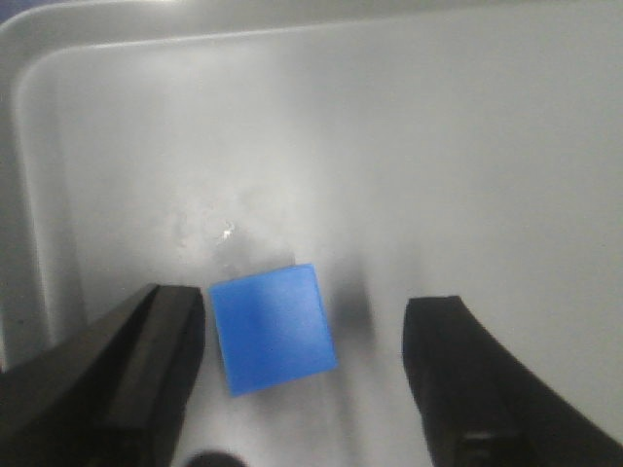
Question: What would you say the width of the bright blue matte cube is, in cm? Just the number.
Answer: 3.5

